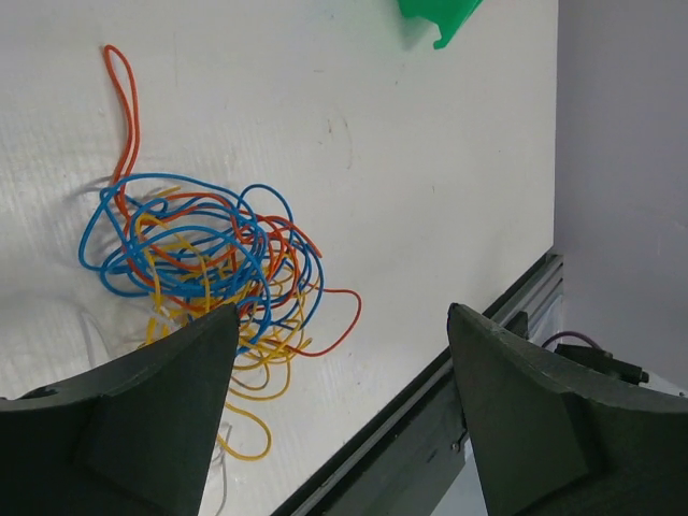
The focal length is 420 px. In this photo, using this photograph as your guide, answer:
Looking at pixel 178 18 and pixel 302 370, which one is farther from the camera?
pixel 302 370

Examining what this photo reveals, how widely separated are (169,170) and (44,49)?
63 millimetres

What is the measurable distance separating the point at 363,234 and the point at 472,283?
0.682ft

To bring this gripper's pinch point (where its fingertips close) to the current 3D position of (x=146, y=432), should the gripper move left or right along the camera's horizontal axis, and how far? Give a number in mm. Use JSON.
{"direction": "left", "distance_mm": 38}

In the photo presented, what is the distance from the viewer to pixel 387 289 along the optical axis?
13.67 inches

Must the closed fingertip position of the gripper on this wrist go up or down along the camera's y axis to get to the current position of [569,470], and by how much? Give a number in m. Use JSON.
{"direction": "down", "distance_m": 0.017}

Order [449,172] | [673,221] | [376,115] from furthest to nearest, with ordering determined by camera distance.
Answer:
1. [673,221]
2. [449,172]
3. [376,115]

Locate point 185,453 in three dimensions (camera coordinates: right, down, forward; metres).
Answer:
(-0.040, 0.046, 0.103)

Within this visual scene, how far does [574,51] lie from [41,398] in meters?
0.770

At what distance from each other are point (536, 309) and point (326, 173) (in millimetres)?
515

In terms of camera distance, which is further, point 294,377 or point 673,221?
point 673,221

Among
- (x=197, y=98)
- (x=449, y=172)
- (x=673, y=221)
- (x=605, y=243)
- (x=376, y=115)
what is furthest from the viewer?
(x=605, y=243)

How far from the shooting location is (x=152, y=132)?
0.190 meters

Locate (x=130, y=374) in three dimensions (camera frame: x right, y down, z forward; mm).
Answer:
(-43, 22, 84)

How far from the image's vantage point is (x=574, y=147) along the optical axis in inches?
26.65

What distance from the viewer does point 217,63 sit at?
21.1 cm

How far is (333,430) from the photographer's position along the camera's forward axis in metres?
0.316

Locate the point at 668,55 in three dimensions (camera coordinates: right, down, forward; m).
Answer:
(0.439, -0.286, 0.570)

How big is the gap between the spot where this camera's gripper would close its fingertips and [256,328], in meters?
0.090

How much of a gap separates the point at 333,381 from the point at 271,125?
0.595ft

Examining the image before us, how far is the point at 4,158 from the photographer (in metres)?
0.152

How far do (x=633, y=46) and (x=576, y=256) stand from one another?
32.6 cm

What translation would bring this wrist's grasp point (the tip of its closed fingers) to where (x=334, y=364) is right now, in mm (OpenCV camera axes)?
(-7, 56, 158)

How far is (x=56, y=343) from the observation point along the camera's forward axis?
17.1 centimetres

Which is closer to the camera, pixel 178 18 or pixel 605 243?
pixel 178 18

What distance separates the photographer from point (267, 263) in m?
0.223

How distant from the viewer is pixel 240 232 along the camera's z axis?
8.10 inches
